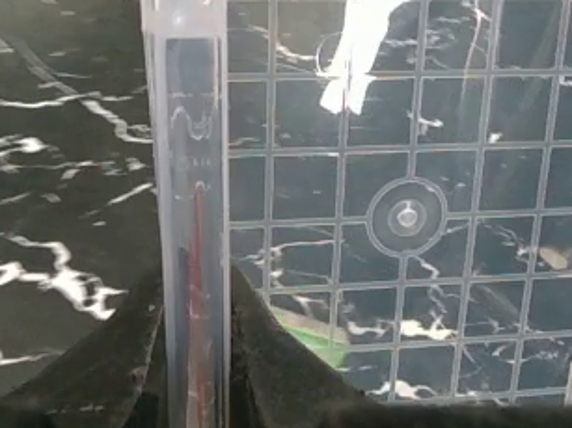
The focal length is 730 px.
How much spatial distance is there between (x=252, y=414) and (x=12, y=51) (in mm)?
224

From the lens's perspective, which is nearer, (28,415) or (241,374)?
(28,415)

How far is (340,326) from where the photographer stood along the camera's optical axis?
34.7 centimetres

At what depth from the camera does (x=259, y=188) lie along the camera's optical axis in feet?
1.040

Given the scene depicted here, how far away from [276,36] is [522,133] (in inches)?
4.85

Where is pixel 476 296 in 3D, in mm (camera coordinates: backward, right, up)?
(-364, 90, -40)

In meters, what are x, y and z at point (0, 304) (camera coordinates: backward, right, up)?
(-0.300, -0.120, -0.038)

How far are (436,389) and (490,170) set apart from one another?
0.374ft

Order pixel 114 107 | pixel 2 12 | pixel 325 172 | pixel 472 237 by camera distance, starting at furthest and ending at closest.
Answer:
pixel 472 237
pixel 325 172
pixel 114 107
pixel 2 12

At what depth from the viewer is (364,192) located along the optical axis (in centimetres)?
33.2

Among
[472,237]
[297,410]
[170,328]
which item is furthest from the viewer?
[472,237]

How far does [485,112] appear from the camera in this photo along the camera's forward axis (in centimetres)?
33.0

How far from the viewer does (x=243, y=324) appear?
0.357 ft

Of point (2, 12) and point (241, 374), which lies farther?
point (2, 12)

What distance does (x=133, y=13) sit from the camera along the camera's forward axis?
0.270 m

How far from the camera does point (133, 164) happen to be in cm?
29.2

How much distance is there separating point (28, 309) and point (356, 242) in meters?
0.148

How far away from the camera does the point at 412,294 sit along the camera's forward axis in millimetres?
354

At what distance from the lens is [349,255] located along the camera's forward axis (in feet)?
1.109

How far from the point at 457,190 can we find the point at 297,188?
0.247ft

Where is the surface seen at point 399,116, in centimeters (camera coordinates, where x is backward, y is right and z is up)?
(-32.3, 4.9, 4.3)

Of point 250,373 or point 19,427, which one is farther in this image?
point 250,373

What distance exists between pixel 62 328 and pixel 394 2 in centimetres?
19.6
